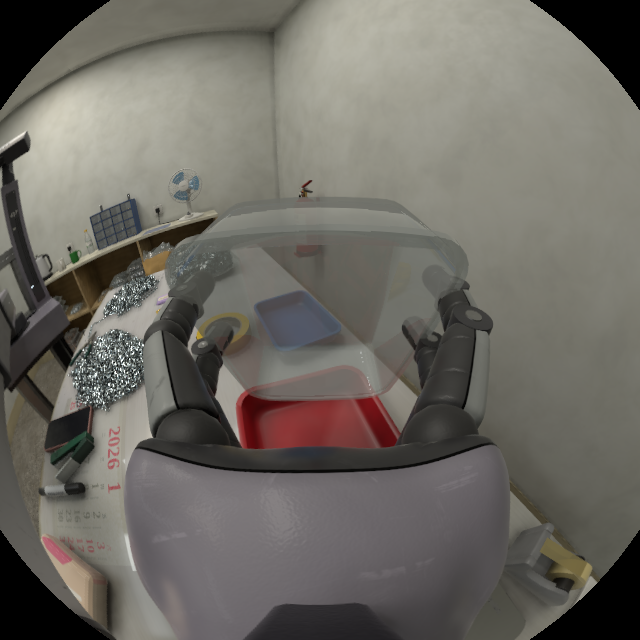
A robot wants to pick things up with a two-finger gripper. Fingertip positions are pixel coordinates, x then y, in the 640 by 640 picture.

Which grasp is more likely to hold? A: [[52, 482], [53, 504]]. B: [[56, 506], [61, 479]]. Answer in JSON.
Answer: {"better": "A", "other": "blocked"}

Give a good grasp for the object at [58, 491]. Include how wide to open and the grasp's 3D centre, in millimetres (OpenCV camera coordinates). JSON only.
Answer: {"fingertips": [[57, 507], [58, 478]], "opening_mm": 58, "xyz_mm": [-430, 283, 109]}

